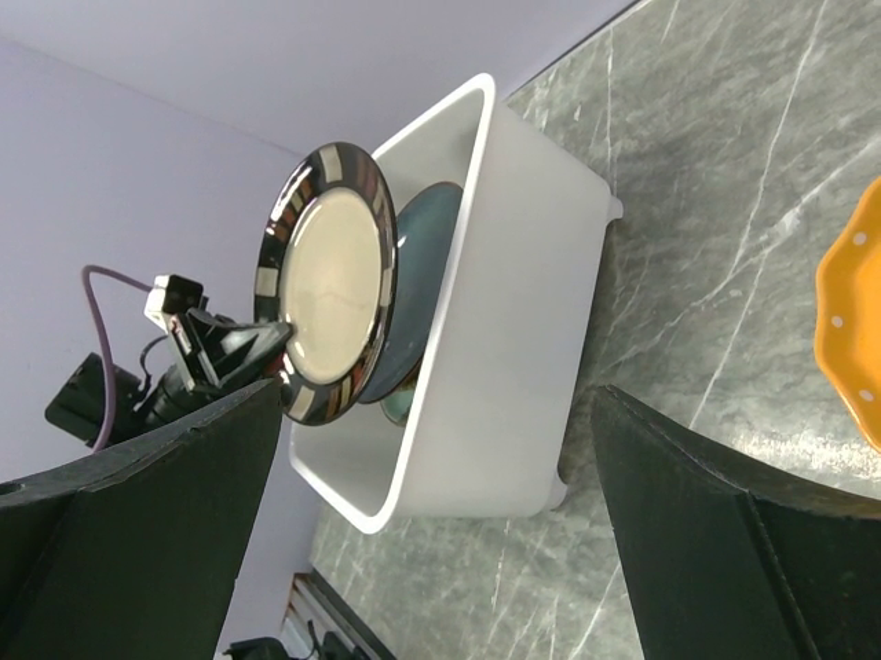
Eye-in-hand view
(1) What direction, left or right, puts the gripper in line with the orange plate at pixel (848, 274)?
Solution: For the orange plate at pixel (848, 274), it's right.
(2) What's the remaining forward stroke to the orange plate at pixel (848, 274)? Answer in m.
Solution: Something like 0.130 m.
